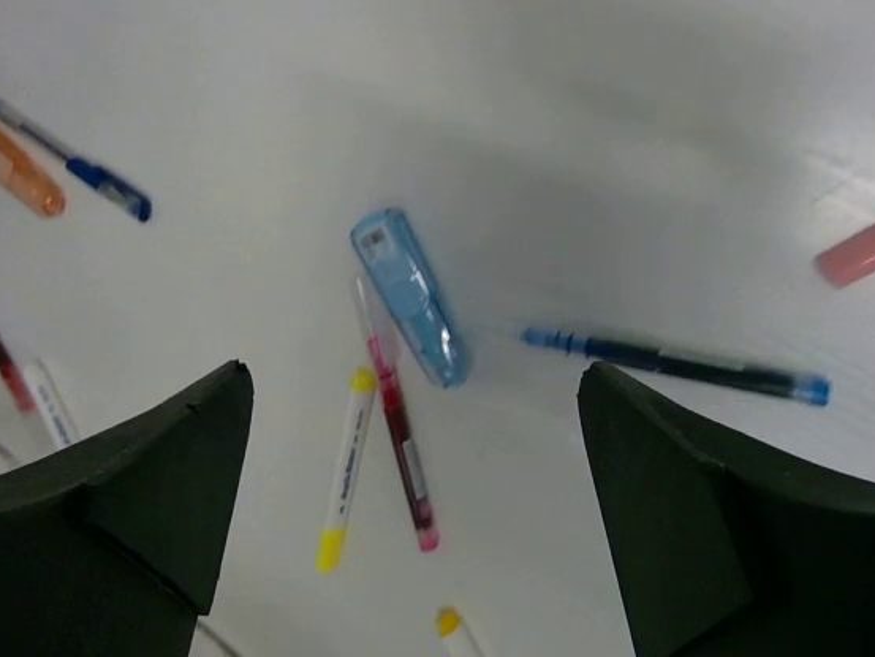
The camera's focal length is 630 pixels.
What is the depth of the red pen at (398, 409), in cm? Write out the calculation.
Actual size ≈ 14.0 cm
Opposite edges: (364, 276), (435, 549)
Size in the image = √((435 - 364)² + (549 - 276)²) = 282 px
Depth = focal length × actual size / size in the image = 630 × 14.0 / 282 = 31.3 cm
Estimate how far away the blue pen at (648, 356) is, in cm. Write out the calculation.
Actual size ≈ 11.2 cm
Opposite edges: (524, 331), (827, 392)
Size in the image = √((827 - 524)² + (392 - 331)²) = 309 px
Depth = focal length × actual size / size in the image = 630 × 11.2 / 309 = 22.8 cm
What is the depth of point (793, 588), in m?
0.065
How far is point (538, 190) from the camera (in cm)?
25.0
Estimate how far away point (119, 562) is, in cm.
8.3
